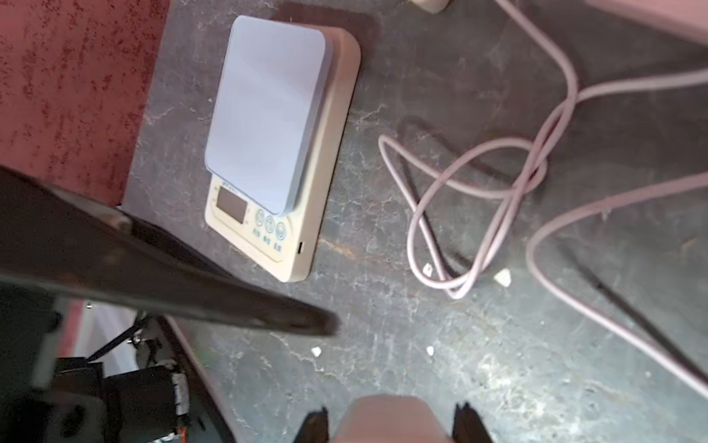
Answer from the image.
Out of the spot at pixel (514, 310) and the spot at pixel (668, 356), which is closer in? The spot at pixel (668, 356), it seems.
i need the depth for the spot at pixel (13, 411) I'd estimate 114 millimetres.
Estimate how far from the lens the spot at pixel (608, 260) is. Roughly 196 millimetres.
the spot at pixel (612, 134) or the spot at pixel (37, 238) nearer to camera Going with the spot at pixel (37, 238).
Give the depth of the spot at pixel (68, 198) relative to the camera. 95 millimetres or so.
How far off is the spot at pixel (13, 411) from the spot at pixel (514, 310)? Estimated: 202 millimetres.
